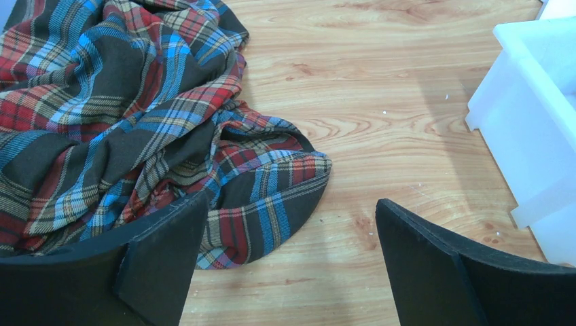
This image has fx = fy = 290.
[request] What's the distance from my viewpoint to pixel (379, 76)? Answer in mm. A rough figure will do.
[reply] 300
[request] Check whether the distance from the camera to pixel (144, 280) is below 50 millimetres.
[reply] no
[request] Which is nearest the camera out of pixel (399, 132) and pixel (296, 313)?
[reply] pixel (296, 313)
[request] In terms of distance to the camera, which is greater: pixel (408, 19) or pixel (246, 309)?
[reply] pixel (408, 19)
